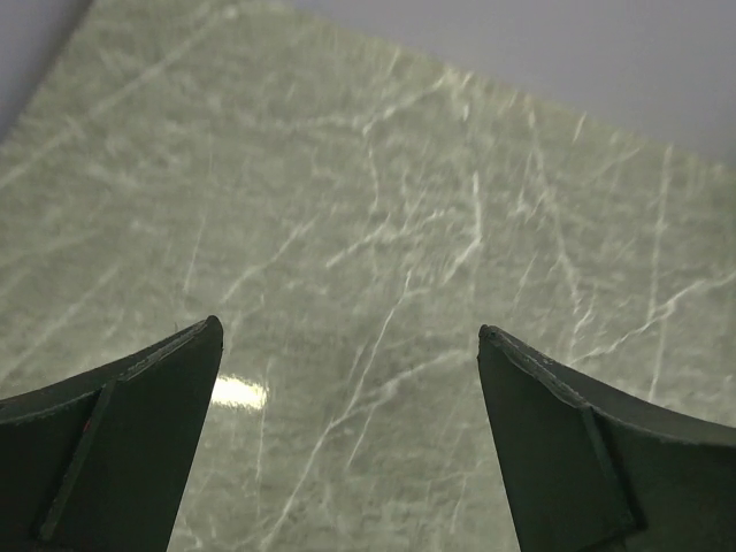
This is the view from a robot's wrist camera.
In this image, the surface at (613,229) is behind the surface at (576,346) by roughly 8.3 centimeters.
